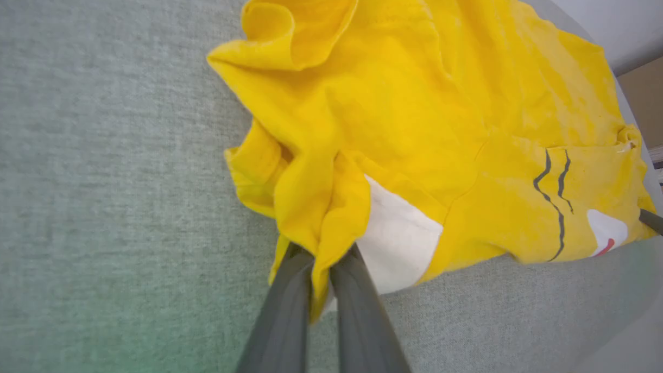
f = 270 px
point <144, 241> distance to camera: 8.1 centimetres
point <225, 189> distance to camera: 9.2 centimetres
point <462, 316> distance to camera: 14.0 centimetres
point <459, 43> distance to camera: 14.4 centimetres
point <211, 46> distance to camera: 9.8 centimetres
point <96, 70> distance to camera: 8.1 centimetres
